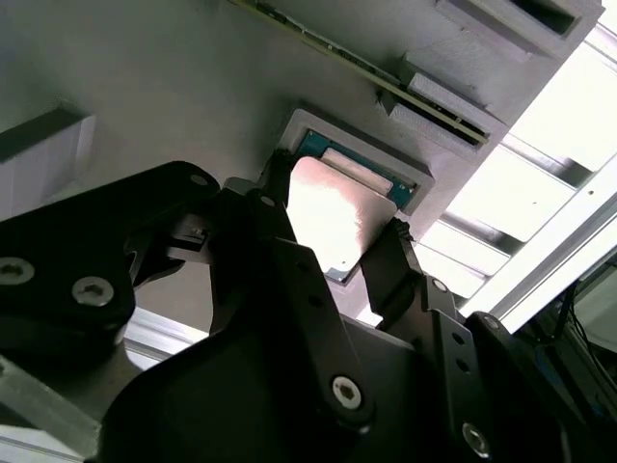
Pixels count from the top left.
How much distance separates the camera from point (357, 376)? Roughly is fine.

roughly 7 centimeters

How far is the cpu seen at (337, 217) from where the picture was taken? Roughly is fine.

roughly 14 centimeters

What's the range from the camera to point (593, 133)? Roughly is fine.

roughly 15 centimeters

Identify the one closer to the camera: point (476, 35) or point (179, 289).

point (476, 35)

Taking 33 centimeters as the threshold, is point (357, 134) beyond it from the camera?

no

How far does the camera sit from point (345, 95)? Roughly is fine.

roughly 14 centimeters

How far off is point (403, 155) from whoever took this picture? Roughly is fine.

roughly 14 centimeters

